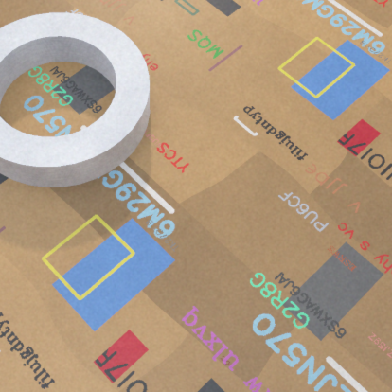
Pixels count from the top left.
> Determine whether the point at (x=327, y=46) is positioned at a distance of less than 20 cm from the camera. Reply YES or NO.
NO
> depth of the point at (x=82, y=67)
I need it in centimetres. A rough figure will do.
40 cm, roughly.
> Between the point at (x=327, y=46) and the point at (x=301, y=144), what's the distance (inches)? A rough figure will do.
Approximately 3 in.
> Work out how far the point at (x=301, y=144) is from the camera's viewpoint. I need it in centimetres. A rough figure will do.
The depth is 38 cm.
